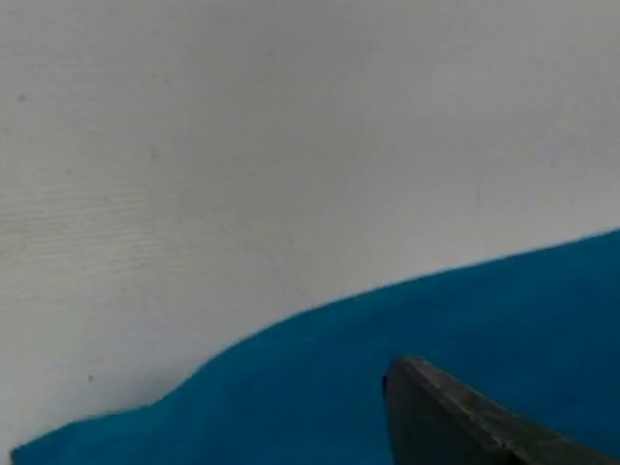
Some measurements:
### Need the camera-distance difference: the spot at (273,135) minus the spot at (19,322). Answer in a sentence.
The front-to-back separation from the spot at (19,322) back to the spot at (273,135) is 9.0 cm.

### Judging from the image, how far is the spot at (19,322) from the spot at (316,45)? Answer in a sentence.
Between the spot at (19,322) and the spot at (316,45), the distance is 23.1 cm.

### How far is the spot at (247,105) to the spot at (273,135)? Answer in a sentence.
The distance from the spot at (247,105) to the spot at (273,135) is 2.2 cm.

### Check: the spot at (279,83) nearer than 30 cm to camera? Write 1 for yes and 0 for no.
0

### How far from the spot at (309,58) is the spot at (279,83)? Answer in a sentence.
The direct distance between the spot at (279,83) and the spot at (309,58) works out to 2.6 cm.

